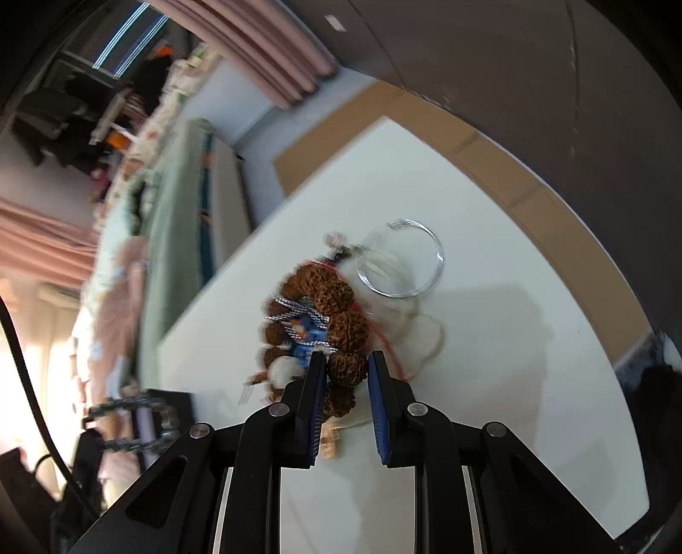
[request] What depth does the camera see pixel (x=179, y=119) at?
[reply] 102.8 cm
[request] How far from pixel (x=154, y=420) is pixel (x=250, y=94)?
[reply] 161.5 cm
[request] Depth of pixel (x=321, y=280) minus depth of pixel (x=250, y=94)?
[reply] -97.4 cm
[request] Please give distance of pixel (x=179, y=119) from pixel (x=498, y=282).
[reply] 168.9 cm
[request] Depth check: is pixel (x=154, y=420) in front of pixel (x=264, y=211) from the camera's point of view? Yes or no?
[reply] yes
